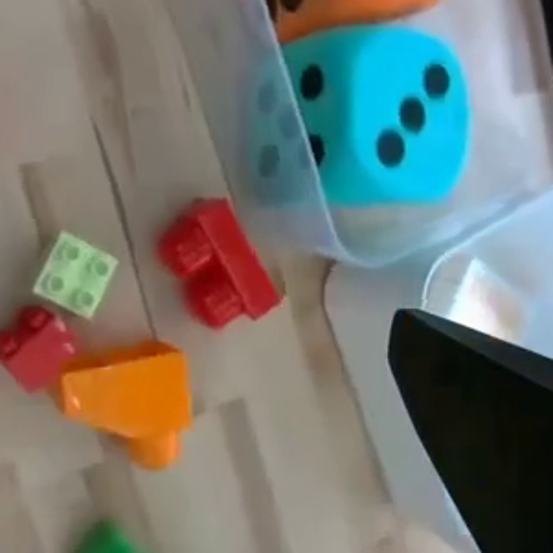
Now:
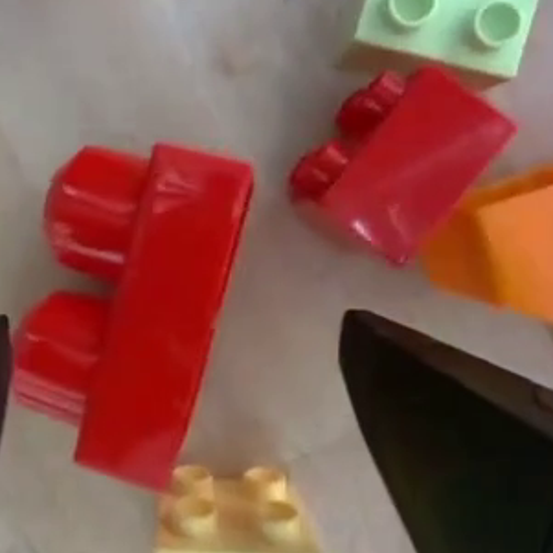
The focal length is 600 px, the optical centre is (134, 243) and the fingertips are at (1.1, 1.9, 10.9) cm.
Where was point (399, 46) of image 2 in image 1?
[49, 297]
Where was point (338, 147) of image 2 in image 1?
[16, 340]
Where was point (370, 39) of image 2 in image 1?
[39, 292]
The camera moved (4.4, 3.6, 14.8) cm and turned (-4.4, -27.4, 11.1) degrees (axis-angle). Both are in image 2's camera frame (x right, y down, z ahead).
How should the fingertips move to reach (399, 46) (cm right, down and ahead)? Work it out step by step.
Match in image 1: (49, 297)
Lens distortion: small
Without the rotation = (49, 297) rotated by (4.4, 27.4, -11.1) degrees = (351, 239)
Parallax in y = 239 - 46 = 193 px
Pixels from centre = 239 - 243 = -4 px
Depth = (focal length · move down - pixels from centre · move ahead) / parallax = (600 · 3.6 - (-4) · 14.8) / 193 = (2160 - (-59.2)) / 193 = 2219.2 / 193 = 11.5 cm
Right of the camera = (x - centre x) · depth / focal length = (399 - 134) · 11.5 / 600 = 5.1 cm
Down from the camera = (y - centre y) · depth / focal length = (46 - 243) · 11.5 / 600 = -3.8 cm
Offset = (right, down, depth) - fingertips = (5.1, -3.8, 11.5) - (1.1, 1.9, 10.9) = (4.0, -5.7, 0.6) cm
Between the fingers? no
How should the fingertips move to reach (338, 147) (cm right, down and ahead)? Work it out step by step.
Match in image 1: (16, 340)
Lens distortion: small
Without the rotation = (16, 340) rotated by (4.4, 27.4, -11.1) degrees = (324, 287)
Parallax in y = 287 - 147 = 140 px
Pixels from centre = 287 - 243 = 44 px
Depth = (focal length · move down - pixels from centre · move ahead) / parallax = (600 · 3.6 - 44 · 14.8) / 140 = (2160 - 651.2) / 140 = 1508.8 / 140 = 10.8 cm
Right of the camera = (x - centre x) · depth / focal length = (338 - 134) · 10.8 / 600 = 3.7 cm
Down from the camera = (y - centre y) · depth / focal length = (147 - 243) · 10.8 / 600 = -1.7 cm
Offset = (right, down, depth) - fingertips = (3.7, -1.7, 10.8) - (1.1, 1.9, 10.9) = (2.6, -3.6, -0.1) cm
Between the fingers? no
